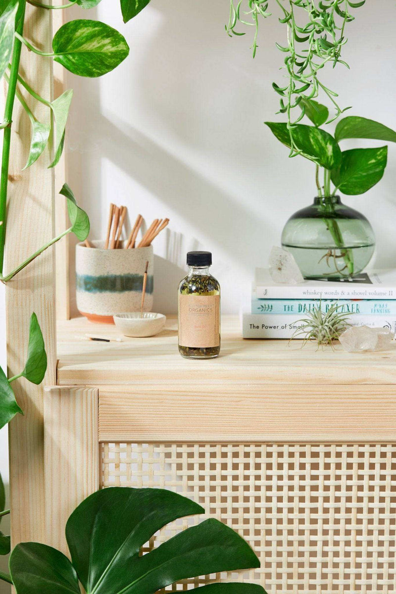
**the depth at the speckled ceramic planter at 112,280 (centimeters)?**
That's 109.0cm.

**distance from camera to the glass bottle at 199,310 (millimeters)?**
I'd estimate 952mm.

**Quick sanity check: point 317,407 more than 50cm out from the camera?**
Yep.

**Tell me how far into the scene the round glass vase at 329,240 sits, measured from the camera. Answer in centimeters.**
Depth: 108.0cm.

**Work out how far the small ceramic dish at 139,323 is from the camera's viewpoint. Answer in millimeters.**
Maybe 1030mm.

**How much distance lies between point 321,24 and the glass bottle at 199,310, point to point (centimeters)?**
Estimated: 32.4cm.

